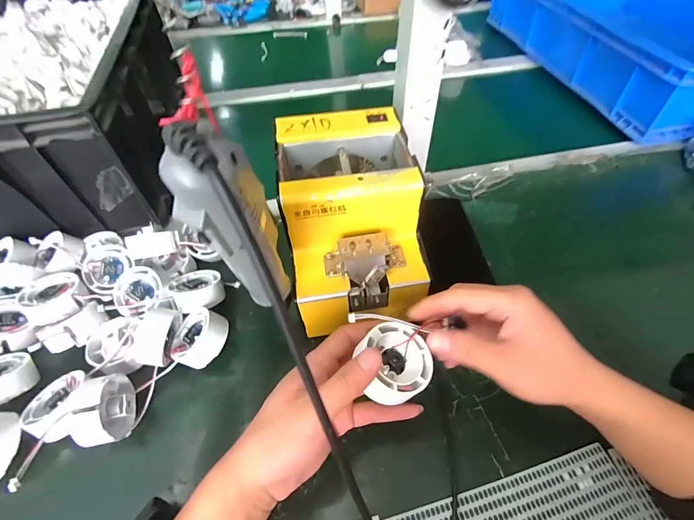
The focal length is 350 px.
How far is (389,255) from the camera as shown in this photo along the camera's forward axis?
311 millimetres

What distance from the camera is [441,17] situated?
333 mm

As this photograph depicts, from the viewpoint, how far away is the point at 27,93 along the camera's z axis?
506 mm

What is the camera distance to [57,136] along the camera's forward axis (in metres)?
0.364

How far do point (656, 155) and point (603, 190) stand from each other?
12.4cm

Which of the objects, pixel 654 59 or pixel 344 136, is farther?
pixel 654 59

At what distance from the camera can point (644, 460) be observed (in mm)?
239

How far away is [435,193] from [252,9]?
0.850 m

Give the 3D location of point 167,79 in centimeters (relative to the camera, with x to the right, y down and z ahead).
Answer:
(-32.7, -33.0, 67.2)

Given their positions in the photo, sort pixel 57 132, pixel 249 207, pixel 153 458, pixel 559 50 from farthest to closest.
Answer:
pixel 559 50 > pixel 57 132 > pixel 153 458 > pixel 249 207

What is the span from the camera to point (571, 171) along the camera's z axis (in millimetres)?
505

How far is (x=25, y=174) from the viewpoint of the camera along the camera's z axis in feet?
1.312

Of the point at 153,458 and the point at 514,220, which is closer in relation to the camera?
the point at 153,458

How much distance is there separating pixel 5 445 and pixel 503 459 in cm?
41.4

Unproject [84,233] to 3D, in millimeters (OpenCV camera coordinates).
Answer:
(-325, -32, 455)

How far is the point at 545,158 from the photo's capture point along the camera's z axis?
1.744ft

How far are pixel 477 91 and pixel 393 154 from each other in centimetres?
64.6

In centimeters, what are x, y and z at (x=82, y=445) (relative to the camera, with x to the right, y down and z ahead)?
(-21.1, 15.0, 28.9)

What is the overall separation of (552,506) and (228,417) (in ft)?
0.944

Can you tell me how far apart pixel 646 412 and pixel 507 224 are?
0.278 meters

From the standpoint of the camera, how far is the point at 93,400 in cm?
29.9

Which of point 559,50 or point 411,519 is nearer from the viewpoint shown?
point 411,519

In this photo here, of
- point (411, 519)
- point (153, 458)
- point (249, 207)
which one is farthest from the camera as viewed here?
point (153, 458)
